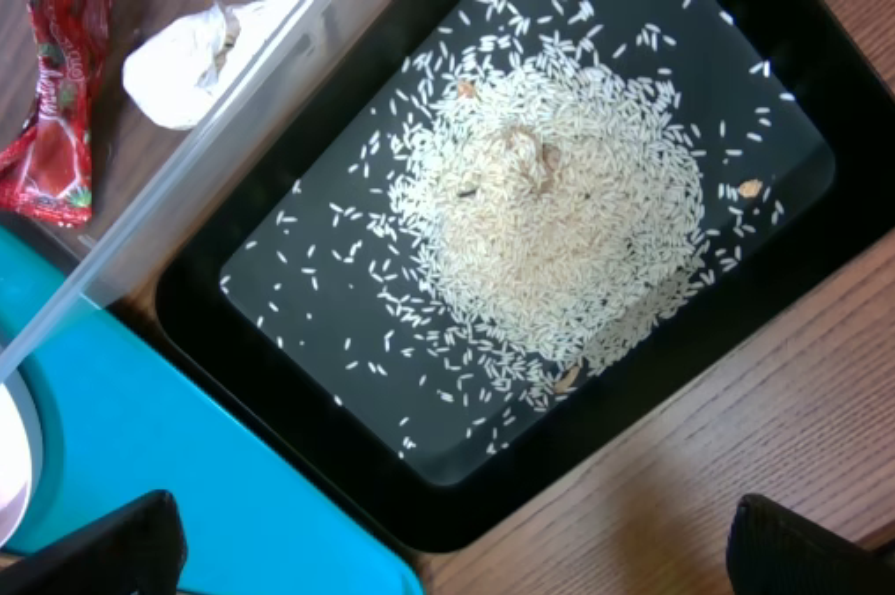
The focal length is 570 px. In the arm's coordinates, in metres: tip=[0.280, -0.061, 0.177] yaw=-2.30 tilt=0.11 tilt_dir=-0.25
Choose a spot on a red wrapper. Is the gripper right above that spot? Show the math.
Red wrapper: pixel (32, 182)
Where the gripper would land: (476, 263)
Gap right in the picture ≈ -0.205 m
Gap up in the picture ≈ 0.036 m
Picture right, in the arm's axes = (cos(yaw), sin(yaw)) = (cos(-2.30), sin(-2.30)) = (-0.666, -0.746)
Picture up, in the arm's axes = (-sin(yaw), cos(yaw)) = (0.746, -0.666)
Move = gap right * picture right + gap up * picture up = -0.205 * (-0.666, -0.746) + 0.036 * (0.746, -0.666) = (0.163, 0.129) m
New position = tip + move = (0.280, -0.061) + (0.163, 0.129) = (0.443, 0.068) m
Distance to move = sqrt(0.163^2 + 0.129^2) = 0.208 m
Lined up (within 0.02 m)? 0.208 >= 0.02, so no
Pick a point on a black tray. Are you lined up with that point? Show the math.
Black tray: pixel (436, 499)
Where the gripper would land: (476, 263)
Gap right in the picture ≈ -0.020 m
Gap up in the picture ≈ -0.129 m
Picture right, in the arm's axes = (cos(yaw), sin(yaw)) = (cos(-2.30), sin(-2.30)) = (-0.666, -0.746)
Picture up, in the arm's axes = (-sin(yaw), cos(yaw)) = (0.746, -0.666)
Move = gap right * picture right + gap up * picture up = -0.020 * (-0.666, -0.746) + (-0.129) * (0.746, -0.666) = (-0.083, 0.101) m
New position = tip + move = (0.280, -0.061) + (-0.083, 0.101) = (0.197, 0.040) m
Distance to move = sqrt((-0.083)^2 + 0.101^2) = 0.131 m
Lined up (within 0.02 m)? 0.131 >= 0.02, so no
